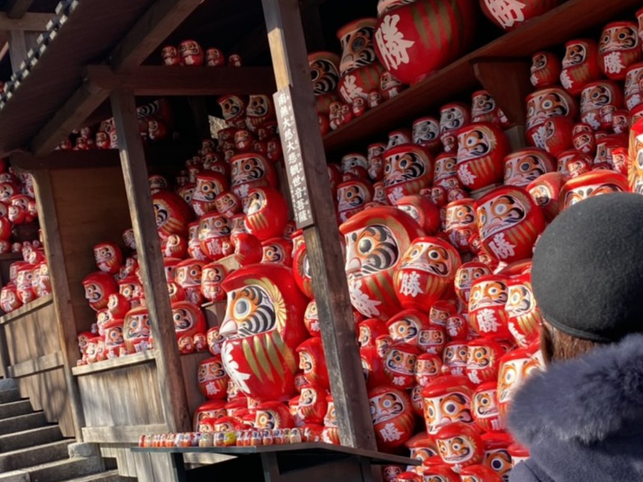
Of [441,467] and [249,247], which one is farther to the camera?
[249,247]

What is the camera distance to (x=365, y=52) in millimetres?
6135

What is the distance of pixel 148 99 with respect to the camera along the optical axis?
9.03 metres

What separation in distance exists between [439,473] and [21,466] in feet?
18.7

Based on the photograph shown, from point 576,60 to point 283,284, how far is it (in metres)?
2.15

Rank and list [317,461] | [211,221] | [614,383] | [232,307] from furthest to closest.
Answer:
[211,221] → [232,307] → [317,461] → [614,383]

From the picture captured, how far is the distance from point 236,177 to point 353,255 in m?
2.43

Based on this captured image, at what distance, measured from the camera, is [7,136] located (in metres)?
7.76

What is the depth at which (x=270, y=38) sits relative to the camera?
4911mm

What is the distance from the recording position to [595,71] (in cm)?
503

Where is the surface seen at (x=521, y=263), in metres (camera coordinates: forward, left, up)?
(4.65, -1.03, -0.12)

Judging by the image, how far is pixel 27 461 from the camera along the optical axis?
343 inches

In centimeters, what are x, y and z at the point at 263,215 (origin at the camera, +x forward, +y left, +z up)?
(666, 43, 19)

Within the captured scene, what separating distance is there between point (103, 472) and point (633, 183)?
6.26 meters

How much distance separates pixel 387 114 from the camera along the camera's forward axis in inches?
242

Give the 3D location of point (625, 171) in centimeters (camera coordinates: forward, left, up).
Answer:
(450, -150, 34)

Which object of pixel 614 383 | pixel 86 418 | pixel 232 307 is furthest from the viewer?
pixel 86 418

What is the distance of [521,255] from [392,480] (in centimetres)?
138

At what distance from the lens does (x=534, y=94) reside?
517cm

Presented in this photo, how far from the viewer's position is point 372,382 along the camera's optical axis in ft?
16.7

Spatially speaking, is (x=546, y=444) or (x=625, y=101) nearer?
(x=546, y=444)

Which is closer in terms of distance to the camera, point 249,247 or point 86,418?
point 249,247

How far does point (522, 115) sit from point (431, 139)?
0.70 metres
